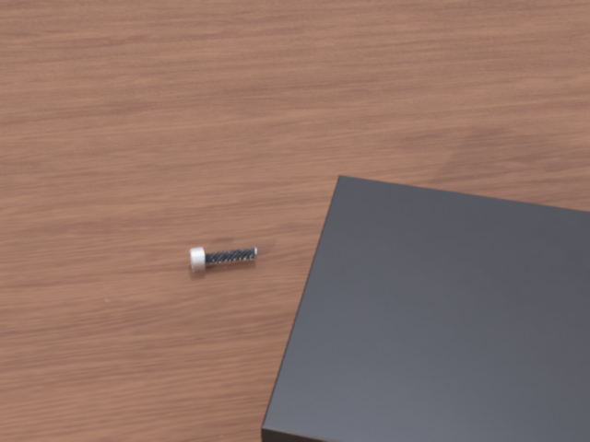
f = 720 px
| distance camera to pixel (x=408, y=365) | 28 cm |
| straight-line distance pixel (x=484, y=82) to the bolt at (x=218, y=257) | 33 cm |
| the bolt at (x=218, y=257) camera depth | 45 cm |
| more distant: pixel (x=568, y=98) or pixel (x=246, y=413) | Pixel (x=568, y=98) |
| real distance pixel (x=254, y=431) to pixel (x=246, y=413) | 1 cm |
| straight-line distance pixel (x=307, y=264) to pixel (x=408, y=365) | 19 cm |
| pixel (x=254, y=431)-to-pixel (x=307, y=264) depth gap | 10 cm |
